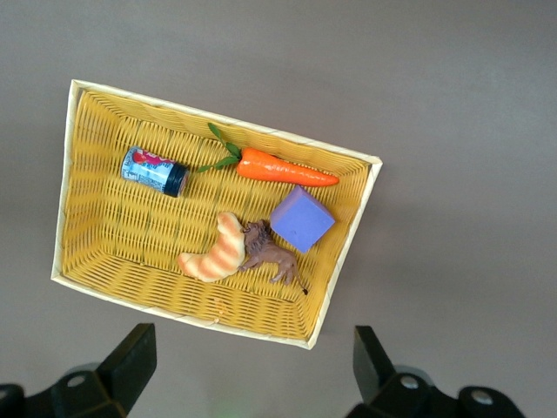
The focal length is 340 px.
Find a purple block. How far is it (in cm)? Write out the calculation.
Location: (301, 219)
Opposite edges: (281, 202), (321, 238)
Size in the image = √((321 - 281)² + (238 - 202)²) = 54 px
Real size ≈ 7.4 cm
Distance from the camera = focal length · real size / size in the image = 340 · 7.4 / 54 = 46.6 cm
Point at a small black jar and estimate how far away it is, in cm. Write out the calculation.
Location: (156, 171)
Opposite edges: (124, 159), (184, 184)
Size in the image = √((184 - 124)² + (184 - 159)²) = 65 px
Real size ≈ 8.2 cm
Distance from the camera = focal length · real size / size in the image = 340 · 8.2 / 65 = 42.9 cm
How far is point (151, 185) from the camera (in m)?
0.448
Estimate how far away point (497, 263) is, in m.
0.526
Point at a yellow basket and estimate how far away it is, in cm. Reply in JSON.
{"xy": [65, 174], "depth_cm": 42.6}
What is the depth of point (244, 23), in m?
0.441
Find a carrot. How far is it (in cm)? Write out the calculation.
Location: (283, 167)
Opposite edges: (230, 153), (338, 180)
Size in the image = √((338 - 230)² + (180 - 153)²) = 111 px
Real size ≈ 15.4 cm
Distance from the camera = focal length · real size / size in the image = 340 · 15.4 / 111 = 47.2 cm
